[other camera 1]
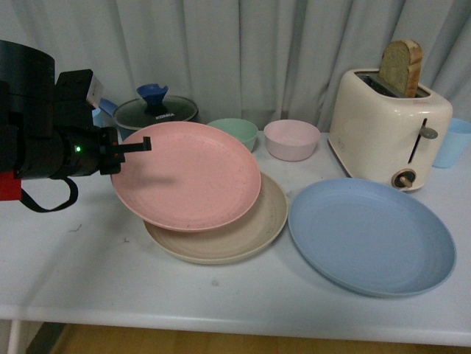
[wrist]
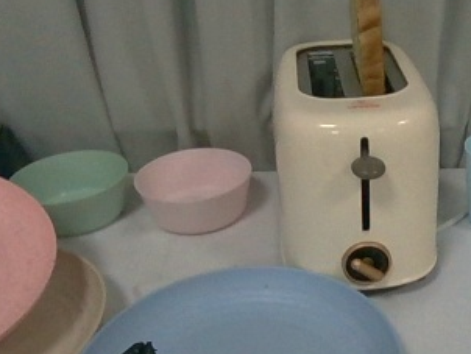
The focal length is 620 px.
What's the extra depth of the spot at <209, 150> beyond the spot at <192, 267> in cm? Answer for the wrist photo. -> 11.3 cm
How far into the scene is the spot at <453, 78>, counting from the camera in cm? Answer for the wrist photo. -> 63.4 cm
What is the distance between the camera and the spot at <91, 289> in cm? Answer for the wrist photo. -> 54.0 cm
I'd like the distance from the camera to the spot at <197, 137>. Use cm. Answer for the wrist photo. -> 72.0 cm
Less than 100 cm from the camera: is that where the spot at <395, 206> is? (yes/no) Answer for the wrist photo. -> Yes
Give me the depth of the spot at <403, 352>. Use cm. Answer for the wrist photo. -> 45.5 cm
